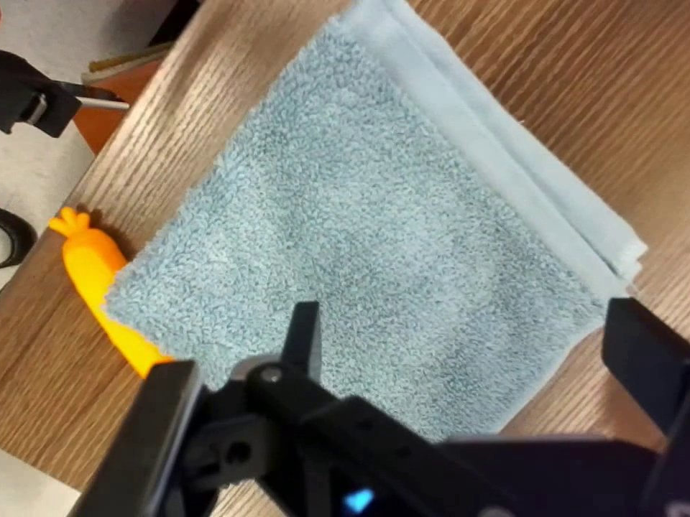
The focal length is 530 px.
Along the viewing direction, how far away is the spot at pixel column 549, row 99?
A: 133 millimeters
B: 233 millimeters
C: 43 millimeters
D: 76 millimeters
B: 233 millimeters
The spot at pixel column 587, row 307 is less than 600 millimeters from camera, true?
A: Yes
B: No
A: Yes
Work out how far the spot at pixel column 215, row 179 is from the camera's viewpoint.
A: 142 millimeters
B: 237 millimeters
B: 237 millimeters
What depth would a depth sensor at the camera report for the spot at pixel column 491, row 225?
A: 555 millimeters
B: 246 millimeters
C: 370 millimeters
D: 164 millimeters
B: 246 millimeters
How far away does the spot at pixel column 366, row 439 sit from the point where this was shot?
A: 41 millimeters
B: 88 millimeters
B: 88 millimeters
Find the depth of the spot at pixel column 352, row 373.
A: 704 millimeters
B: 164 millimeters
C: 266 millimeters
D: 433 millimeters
C: 266 millimeters
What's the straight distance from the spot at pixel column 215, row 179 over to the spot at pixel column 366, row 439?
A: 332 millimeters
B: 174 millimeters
B: 174 millimeters
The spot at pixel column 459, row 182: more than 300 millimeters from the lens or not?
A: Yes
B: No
B: No
